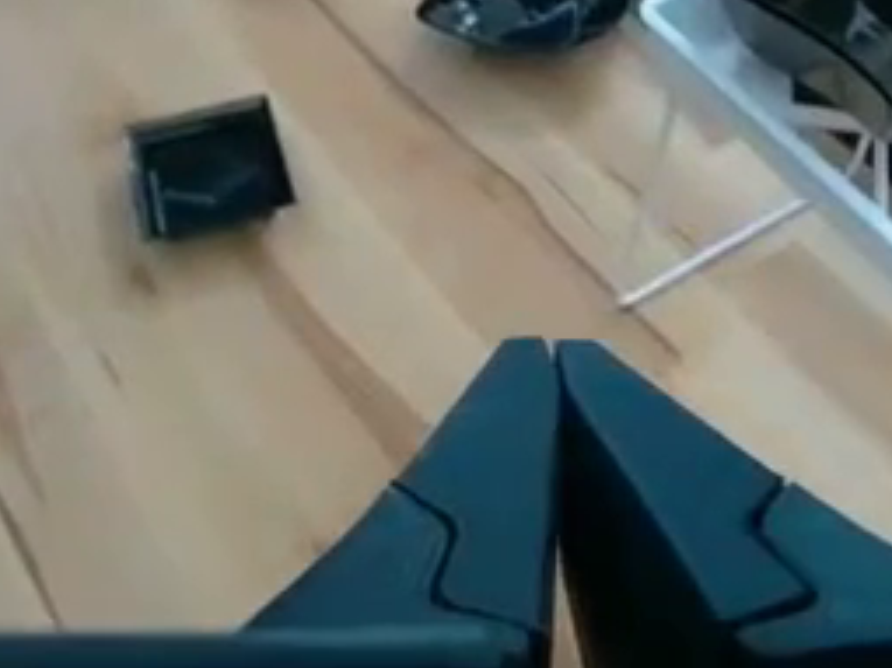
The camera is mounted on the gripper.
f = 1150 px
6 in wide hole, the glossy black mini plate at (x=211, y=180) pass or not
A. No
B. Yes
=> B. Yes
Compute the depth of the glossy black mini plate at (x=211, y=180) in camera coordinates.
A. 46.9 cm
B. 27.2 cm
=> A. 46.9 cm
